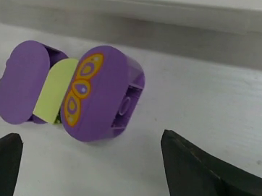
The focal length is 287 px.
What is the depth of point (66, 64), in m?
0.191
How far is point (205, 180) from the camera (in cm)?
8.9
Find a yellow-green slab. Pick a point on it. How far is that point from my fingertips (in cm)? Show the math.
Where the fingertips would meet: at (91, 138), depth: about 14.9 cm
Yellow-green slab: at (50, 91), depth: about 19.5 cm
Forward = object depth - fingertip depth = 19.5 - 14.9 = 4.6 cm
Right of the fingertips: about -2.9 cm
Down from the fingertips: about -2.6 cm
Distance = sqrt(forward^2 + right^2 + down^2) = sqrt(4.6^2 + (-2.9)^2 + (-2.6)^2) = 6.0 cm
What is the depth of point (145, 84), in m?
0.199
